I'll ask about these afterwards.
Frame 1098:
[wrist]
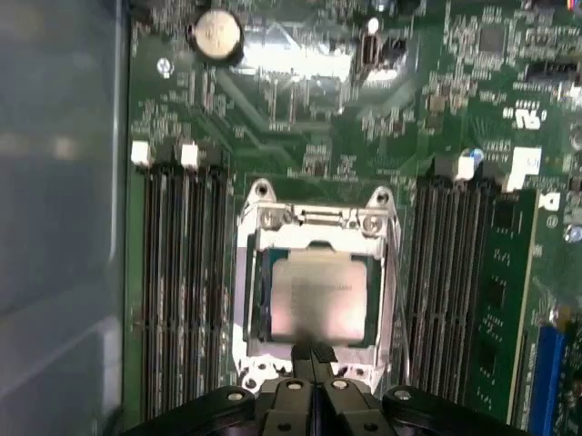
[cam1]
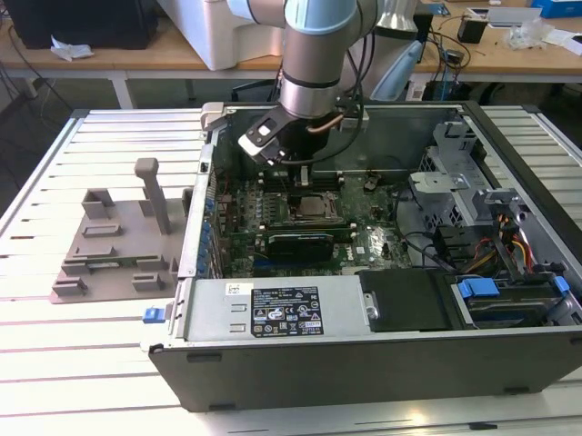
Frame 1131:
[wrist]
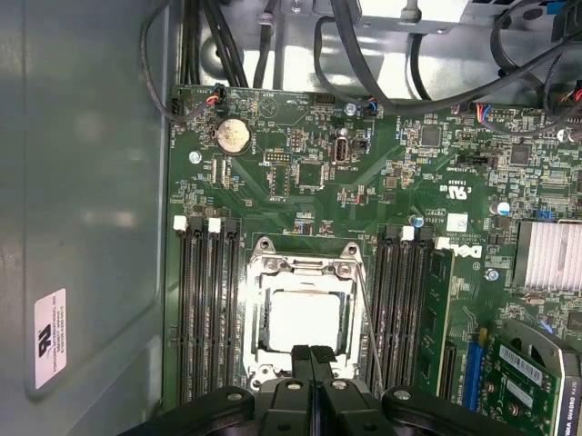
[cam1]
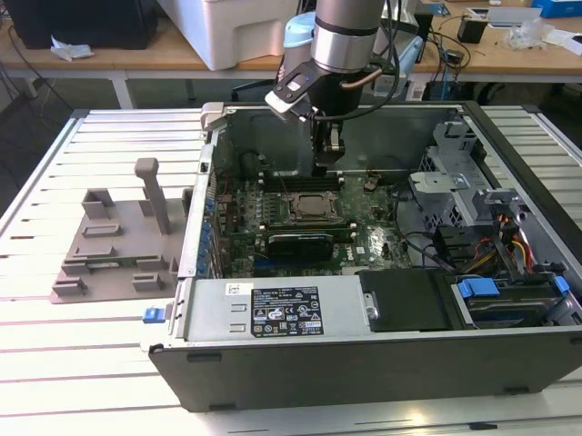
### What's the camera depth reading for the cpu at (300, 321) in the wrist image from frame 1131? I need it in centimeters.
Close to 23.0 centimeters.

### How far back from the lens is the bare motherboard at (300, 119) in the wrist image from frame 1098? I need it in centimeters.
Maybe 16.6 centimeters.

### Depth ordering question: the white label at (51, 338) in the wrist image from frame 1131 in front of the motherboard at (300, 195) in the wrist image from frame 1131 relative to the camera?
Yes.

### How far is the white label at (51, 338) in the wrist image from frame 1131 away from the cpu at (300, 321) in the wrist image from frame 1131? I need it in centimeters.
Best guess: 14.1 centimeters.

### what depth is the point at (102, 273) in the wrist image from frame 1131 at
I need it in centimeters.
Close to 15.8 centimeters.

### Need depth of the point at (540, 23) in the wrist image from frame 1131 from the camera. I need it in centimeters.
Around 23.6 centimeters.

